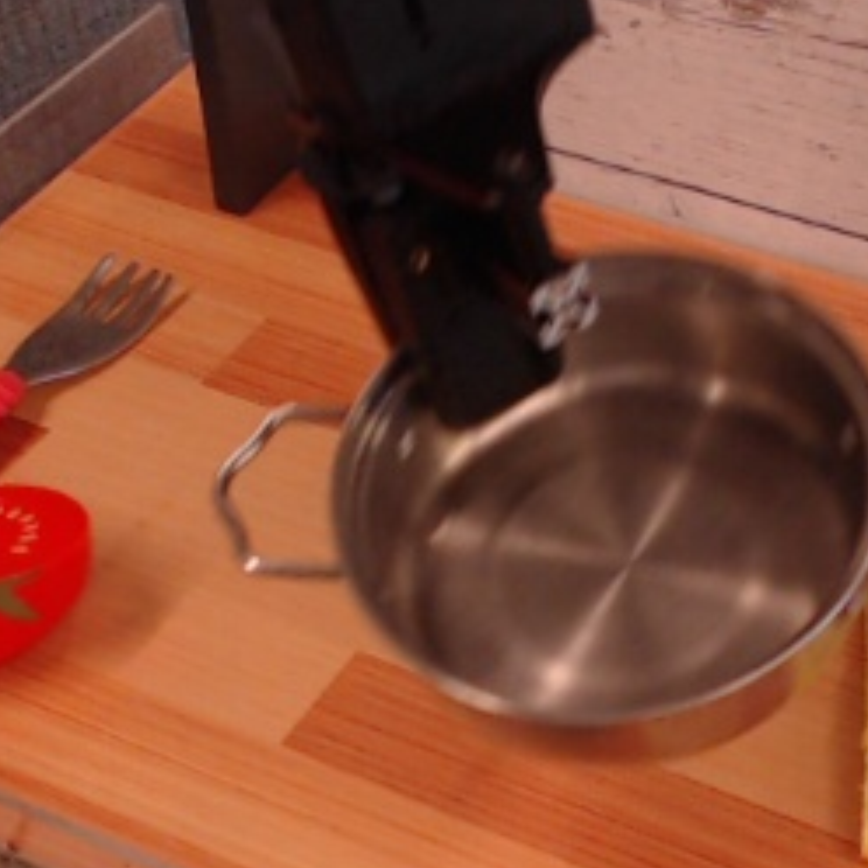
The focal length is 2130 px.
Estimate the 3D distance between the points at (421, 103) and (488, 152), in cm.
2.7
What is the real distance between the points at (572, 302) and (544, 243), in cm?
1.1
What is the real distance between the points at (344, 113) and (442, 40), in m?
0.02
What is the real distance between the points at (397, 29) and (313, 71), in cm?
2.0
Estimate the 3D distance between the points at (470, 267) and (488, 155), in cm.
3.1
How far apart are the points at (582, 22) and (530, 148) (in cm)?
4.3
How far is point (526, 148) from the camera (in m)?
0.33
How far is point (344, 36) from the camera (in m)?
0.34
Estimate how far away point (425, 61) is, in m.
0.35
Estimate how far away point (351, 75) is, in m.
0.35
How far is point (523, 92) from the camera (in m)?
0.35
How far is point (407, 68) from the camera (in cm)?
35.1
